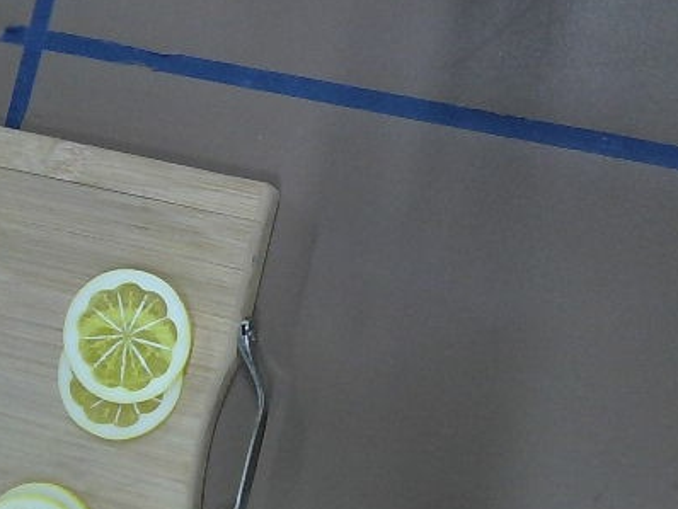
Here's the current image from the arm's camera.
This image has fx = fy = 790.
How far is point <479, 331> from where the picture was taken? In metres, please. 0.348 m
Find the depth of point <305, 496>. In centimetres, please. 35.2 cm
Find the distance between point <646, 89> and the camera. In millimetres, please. 347 mm
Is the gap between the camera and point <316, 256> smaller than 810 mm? Yes
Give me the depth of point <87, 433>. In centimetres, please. 35.6 cm
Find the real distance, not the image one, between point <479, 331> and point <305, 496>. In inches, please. 4.3 in
